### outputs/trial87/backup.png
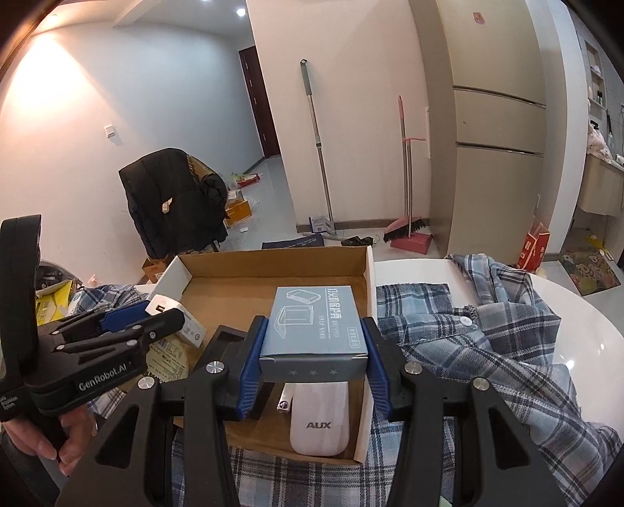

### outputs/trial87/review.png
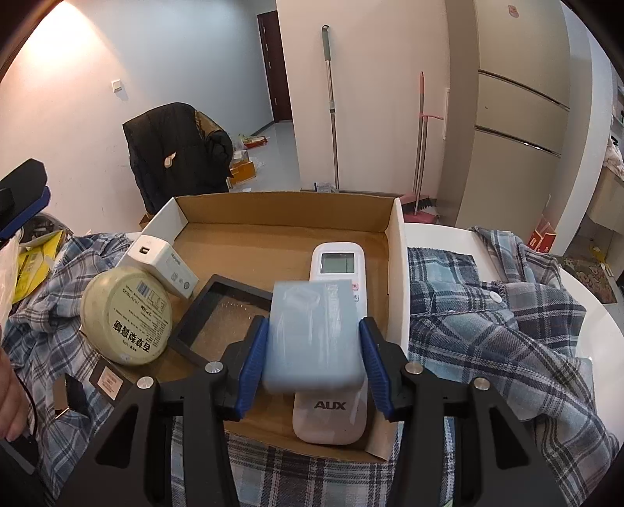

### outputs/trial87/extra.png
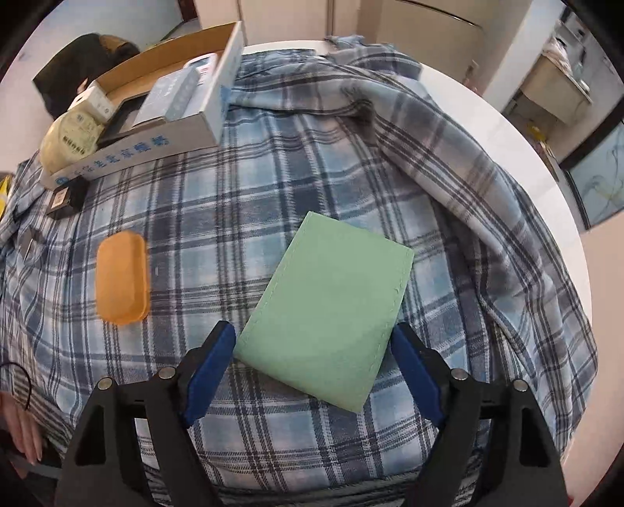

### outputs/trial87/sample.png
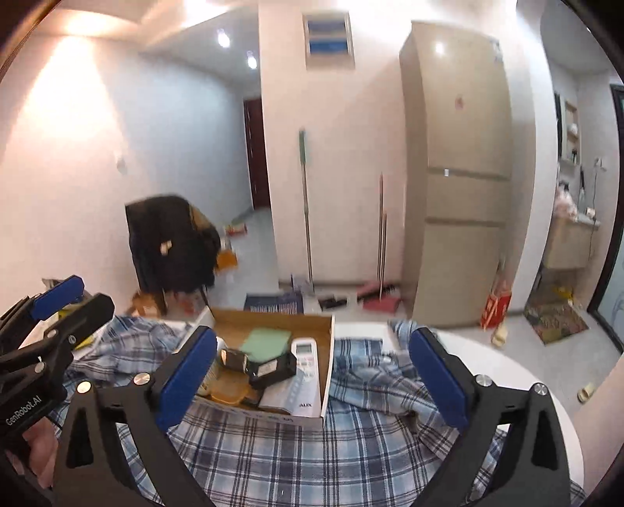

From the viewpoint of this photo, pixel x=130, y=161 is 153 cm away.
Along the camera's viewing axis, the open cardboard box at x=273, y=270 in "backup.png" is 26 cm out.
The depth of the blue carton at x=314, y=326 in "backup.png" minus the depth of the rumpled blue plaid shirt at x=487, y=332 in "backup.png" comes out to -5 cm.
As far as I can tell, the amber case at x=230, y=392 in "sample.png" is 27 cm from the camera.
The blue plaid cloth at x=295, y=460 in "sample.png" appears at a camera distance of 21 cm.
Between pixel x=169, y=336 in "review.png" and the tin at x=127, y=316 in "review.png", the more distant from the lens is pixel x=169, y=336 in "review.png".
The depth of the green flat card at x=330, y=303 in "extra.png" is 12 cm.
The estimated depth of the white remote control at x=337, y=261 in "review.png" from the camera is 18 cm.
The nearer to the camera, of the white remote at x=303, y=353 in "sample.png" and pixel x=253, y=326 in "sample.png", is the white remote at x=303, y=353 in "sample.png".
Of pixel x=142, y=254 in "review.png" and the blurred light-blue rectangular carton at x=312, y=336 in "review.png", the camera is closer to the blurred light-blue rectangular carton at x=312, y=336 in "review.png".
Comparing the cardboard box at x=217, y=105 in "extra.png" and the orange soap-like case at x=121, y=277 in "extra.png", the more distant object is the cardboard box.
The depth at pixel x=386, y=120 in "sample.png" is 130 cm.
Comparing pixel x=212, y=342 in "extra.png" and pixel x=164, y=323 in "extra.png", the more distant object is pixel x=164, y=323 in "extra.png".
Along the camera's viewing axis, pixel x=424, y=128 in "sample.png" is 91 cm out.
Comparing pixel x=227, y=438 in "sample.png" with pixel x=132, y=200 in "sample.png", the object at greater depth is pixel x=132, y=200 in "sample.png".
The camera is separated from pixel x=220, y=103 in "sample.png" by 288 cm.
